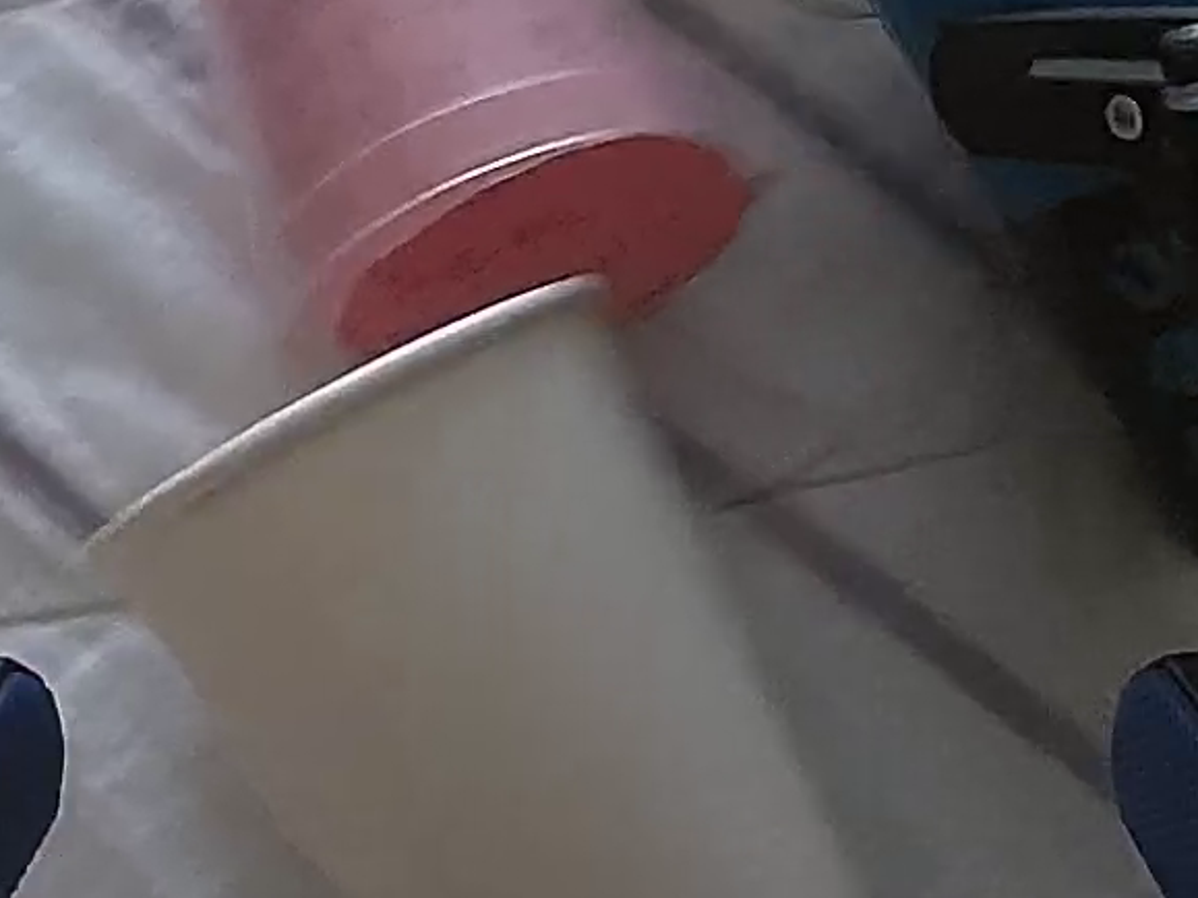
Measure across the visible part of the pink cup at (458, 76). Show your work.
Physical size: about 5.2 cm
Endpoints: (255, 149), (635, 14)
Size in the image = sqrt((635 - 255)^2 + (149 - 14)^2) = 403 px
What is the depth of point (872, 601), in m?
0.189
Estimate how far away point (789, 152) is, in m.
0.210
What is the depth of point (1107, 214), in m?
0.157
